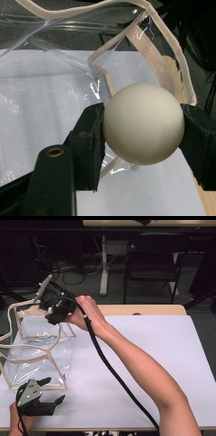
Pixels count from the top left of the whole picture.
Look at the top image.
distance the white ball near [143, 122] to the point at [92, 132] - 23 mm.
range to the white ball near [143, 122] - 84 mm.
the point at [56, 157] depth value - 69 mm.
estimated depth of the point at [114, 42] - 331 mm.
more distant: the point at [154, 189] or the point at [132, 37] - The point at [154, 189].
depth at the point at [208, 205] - 390 mm.
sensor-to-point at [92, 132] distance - 75 mm.
